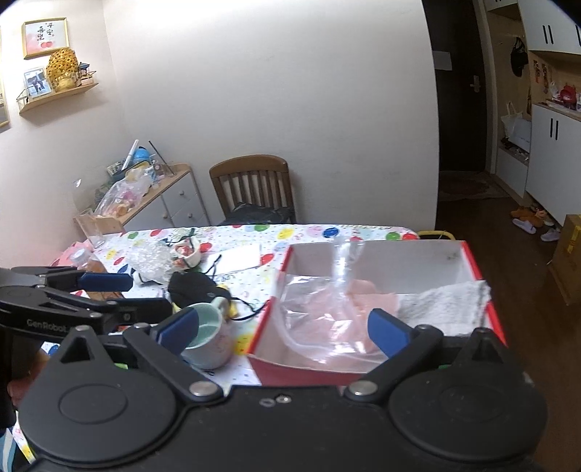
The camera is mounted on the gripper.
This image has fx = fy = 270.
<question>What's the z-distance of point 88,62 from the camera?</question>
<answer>about 90.7 cm</answer>
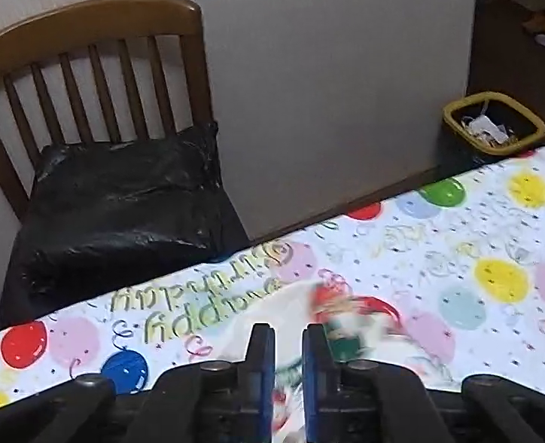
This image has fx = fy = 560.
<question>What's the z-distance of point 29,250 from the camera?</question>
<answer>about 86.6 cm</answer>
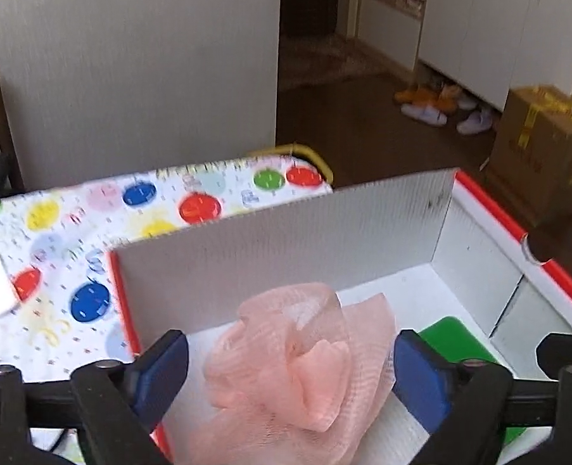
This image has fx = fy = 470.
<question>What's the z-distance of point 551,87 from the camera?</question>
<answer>about 167.7 cm</answer>
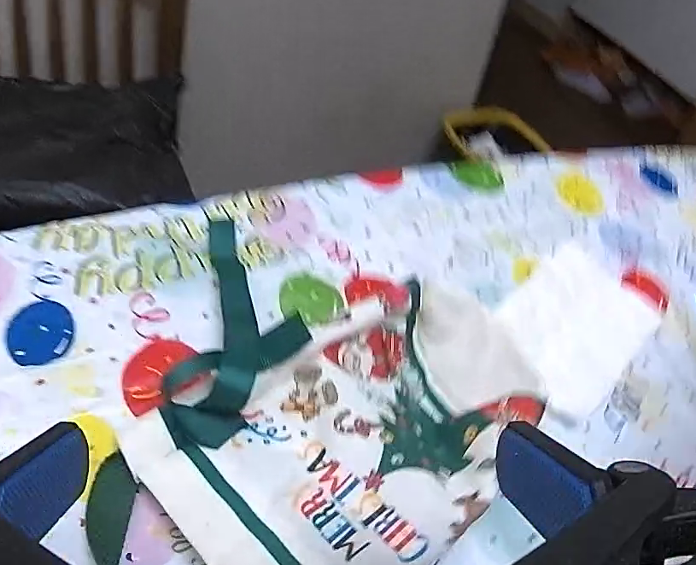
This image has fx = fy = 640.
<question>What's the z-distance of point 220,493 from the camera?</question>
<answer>about 24.7 cm</answer>
